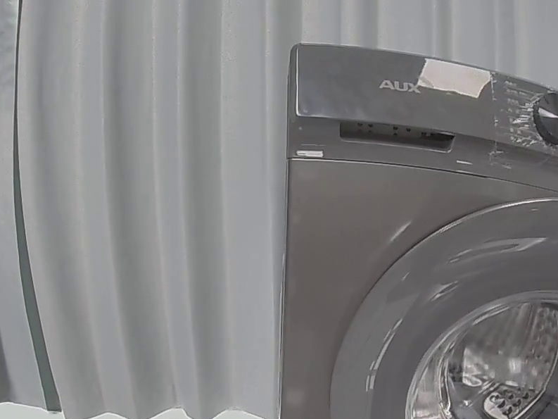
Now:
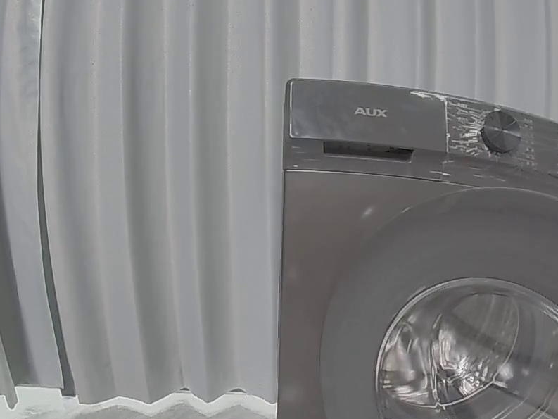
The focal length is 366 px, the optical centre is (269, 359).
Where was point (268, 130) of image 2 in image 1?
[269, 117]
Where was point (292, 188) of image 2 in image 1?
[299, 180]
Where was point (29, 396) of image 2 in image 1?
[10, 414]
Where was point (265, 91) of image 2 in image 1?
[265, 75]
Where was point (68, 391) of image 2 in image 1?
[52, 407]
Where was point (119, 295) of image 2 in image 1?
[104, 304]
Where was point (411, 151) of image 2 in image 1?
[451, 137]
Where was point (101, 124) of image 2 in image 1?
[82, 115]
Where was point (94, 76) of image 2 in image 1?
[75, 63]
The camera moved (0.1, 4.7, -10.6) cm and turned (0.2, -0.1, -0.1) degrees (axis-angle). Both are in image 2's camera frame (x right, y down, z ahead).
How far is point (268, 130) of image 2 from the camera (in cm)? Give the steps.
Same point in image 1: (269, 117)
Lens distortion: too large to triangulate
Depth ≈ 89.0 cm
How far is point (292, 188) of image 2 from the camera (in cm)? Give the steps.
Same point in image 1: (299, 180)
Lens distortion: too large to triangulate
Depth ≈ 46.0 cm
